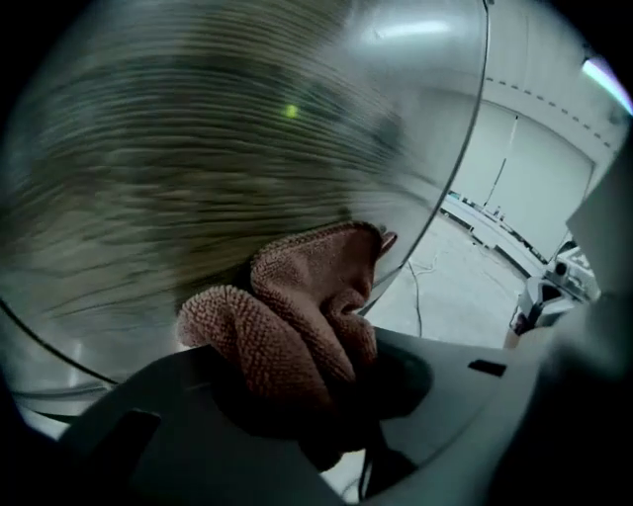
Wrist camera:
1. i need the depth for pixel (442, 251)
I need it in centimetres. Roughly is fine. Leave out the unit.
92
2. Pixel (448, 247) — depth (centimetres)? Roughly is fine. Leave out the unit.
102
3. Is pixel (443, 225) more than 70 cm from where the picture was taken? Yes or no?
yes
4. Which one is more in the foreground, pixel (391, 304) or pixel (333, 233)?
pixel (333, 233)
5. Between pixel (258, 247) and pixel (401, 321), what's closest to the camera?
pixel (258, 247)
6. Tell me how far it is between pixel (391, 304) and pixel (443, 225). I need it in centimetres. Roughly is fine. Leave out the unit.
191
